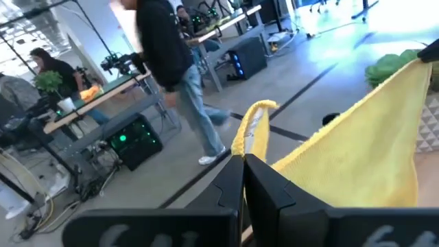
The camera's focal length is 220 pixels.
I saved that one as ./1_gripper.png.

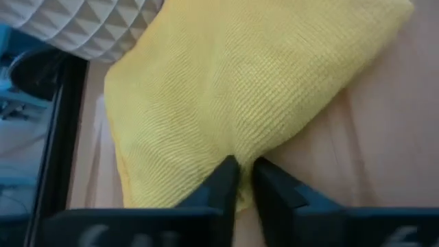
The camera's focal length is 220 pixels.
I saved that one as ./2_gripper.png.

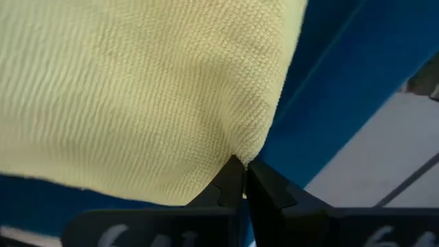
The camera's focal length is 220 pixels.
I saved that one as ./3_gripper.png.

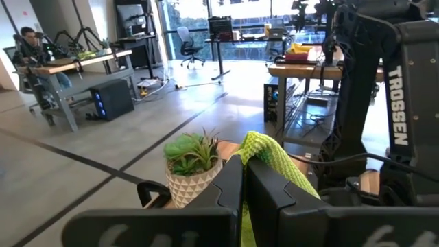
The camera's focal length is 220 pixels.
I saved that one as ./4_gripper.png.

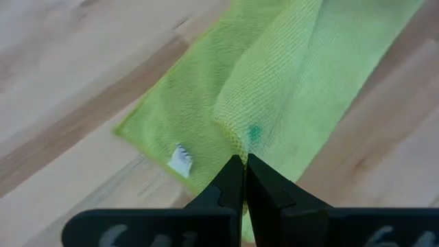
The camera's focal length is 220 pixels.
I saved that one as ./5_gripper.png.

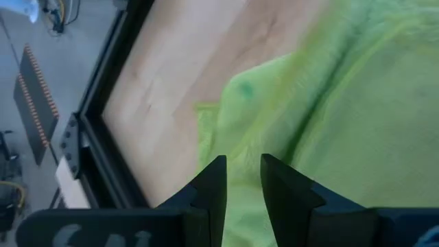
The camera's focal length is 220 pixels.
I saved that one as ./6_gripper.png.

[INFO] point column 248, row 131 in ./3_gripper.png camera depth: 0.1 meters
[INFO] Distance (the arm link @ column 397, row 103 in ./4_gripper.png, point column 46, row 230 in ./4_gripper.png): 2.1 meters
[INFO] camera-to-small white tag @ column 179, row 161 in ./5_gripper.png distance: 0.2 meters
